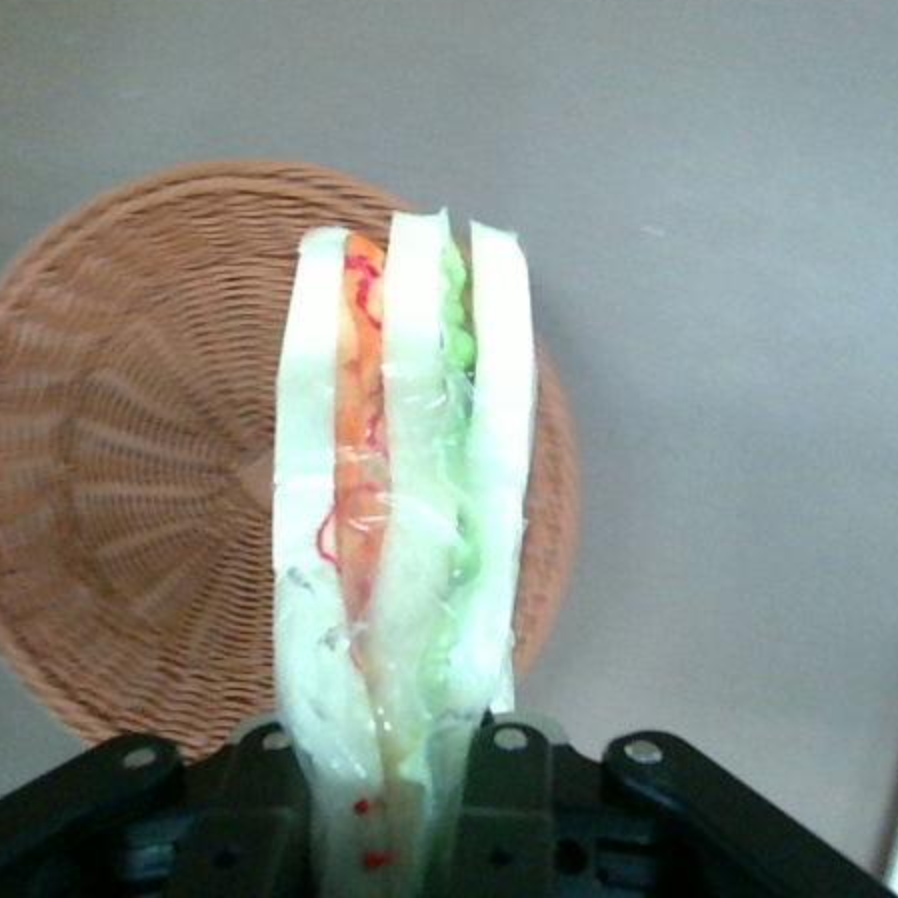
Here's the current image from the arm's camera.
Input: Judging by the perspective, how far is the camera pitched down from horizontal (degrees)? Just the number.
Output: 80
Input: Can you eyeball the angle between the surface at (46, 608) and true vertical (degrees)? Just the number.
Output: 34
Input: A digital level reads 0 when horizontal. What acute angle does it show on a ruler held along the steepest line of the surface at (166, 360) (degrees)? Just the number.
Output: 2
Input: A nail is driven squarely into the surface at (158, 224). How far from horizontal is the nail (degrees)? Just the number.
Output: 33
